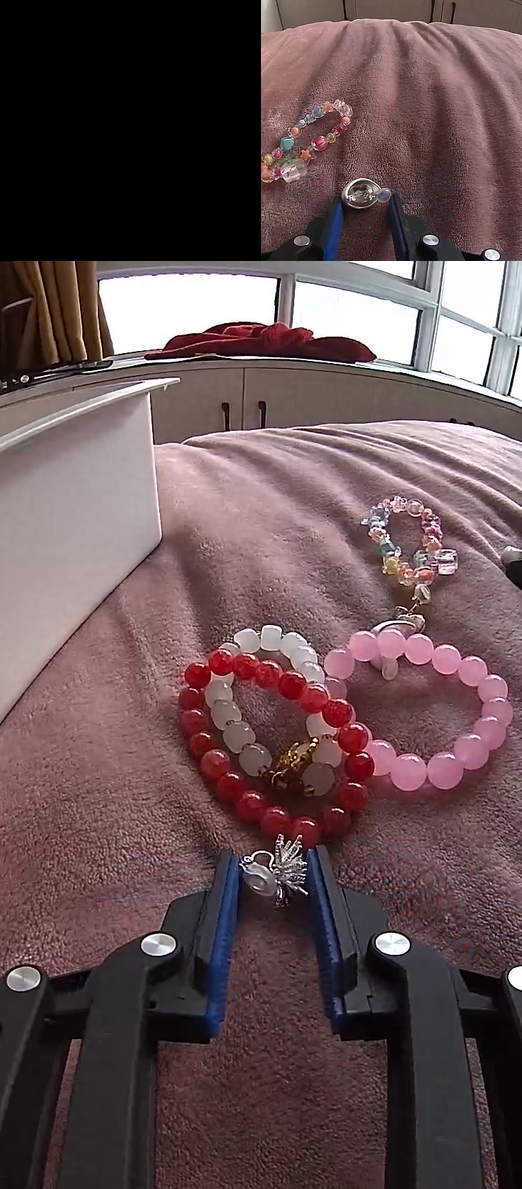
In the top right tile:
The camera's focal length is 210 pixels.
What is the longest measurement of the silver earring located at x=362, y=198 in inches? I'd say 1.2 inches.
how wide would u say the silver earring located at x=362, y=198 is
In inches, please. The silver earring located at x=362, y=198: about 0.7 inches.
Distance of the silver earring located at x=362, y=198 from the lens in inches? 4.7 inches from the camera.
